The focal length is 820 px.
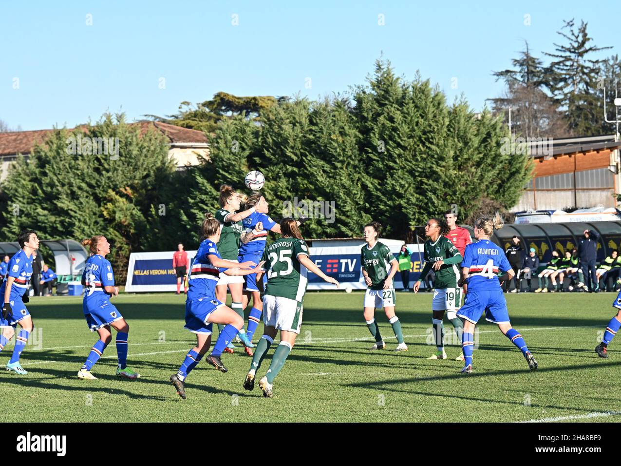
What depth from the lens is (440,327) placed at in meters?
12.1

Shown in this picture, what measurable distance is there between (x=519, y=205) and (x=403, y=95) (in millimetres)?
11290

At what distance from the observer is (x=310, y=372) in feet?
34.7

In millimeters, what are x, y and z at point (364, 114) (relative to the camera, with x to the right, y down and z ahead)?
(2824, -6226, 43225)

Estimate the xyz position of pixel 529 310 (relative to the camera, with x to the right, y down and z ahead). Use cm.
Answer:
(562, 198, 2109)

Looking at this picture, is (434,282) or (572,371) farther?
(434,282)

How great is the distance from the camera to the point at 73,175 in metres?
50.2

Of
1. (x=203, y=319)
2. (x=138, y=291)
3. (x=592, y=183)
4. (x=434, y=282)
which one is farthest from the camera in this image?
(x=592, y=183)

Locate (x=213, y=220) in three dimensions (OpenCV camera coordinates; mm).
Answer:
(-1082, -138, 9107)

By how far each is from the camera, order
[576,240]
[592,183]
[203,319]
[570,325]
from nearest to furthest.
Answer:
[203,319] → [570,325] → [576,240] → [592,183]

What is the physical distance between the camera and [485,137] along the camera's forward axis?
41.9 meters

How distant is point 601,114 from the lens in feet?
260

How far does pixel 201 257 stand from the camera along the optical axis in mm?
8873

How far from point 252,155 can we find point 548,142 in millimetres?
22502

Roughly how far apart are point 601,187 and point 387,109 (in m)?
15.1

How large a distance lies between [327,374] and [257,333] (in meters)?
6.01

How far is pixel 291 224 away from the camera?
29.6ft

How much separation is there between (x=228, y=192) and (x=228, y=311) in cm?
215

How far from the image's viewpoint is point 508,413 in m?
7.33

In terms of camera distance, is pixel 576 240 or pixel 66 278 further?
pixel 66 278

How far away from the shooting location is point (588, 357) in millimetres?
11446

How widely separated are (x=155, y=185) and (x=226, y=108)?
27.7 metres
